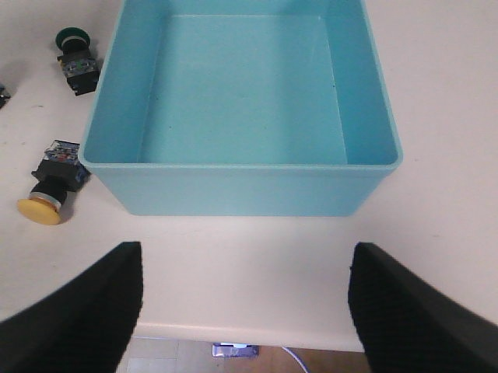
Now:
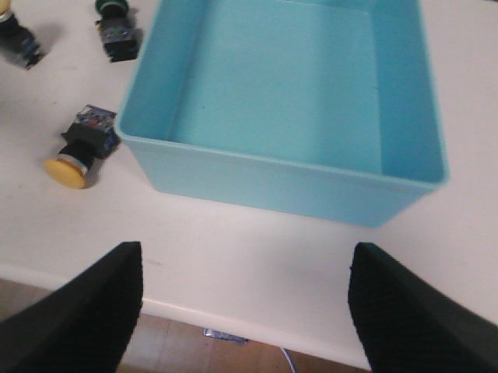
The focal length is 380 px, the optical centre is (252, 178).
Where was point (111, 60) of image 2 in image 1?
[76, 93]
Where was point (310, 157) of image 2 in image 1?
[280, 160]
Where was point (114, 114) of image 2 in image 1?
[79, 145]
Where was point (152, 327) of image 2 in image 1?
[160, 358]
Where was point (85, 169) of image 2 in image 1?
[58, 203]
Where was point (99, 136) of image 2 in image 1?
[70, 169]
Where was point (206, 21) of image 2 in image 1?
[164, 44]
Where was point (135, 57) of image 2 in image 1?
[99, 88]
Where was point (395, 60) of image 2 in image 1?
[347, 56]
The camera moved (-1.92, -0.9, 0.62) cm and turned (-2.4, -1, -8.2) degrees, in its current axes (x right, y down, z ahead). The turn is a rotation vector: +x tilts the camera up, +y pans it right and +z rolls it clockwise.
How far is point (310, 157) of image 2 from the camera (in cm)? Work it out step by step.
Same point in image 1: (280, 160)
Lens distortion: small
Without the rotation = (280, 160) rotated by (2.4, 1, 8.2) degrees = (290, 149)
Parallax in x = 290 - 310 = -20 px
Pixels from centre = 290 - 252 = 38 px
Depth = (focal length * move right - pixels from centre * move ahead) / parallax = (380 * (-1.92) - 38 * 0.62) / (-20) = (-729.6 - 23.56) / (-20) = -753.16 / (-20) = 37.7 cm
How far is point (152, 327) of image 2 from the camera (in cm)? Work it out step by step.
Same point in image 1: (160, 358)
Lens distortion: small
Without the rotation = (160, 358) rotated by (2.4, 1, 8.2) degrees = (146, 324)
Parallax in x = 146 - 152 = -6 px, too small to triangulate
Depth by eye ~ 102.6 cm
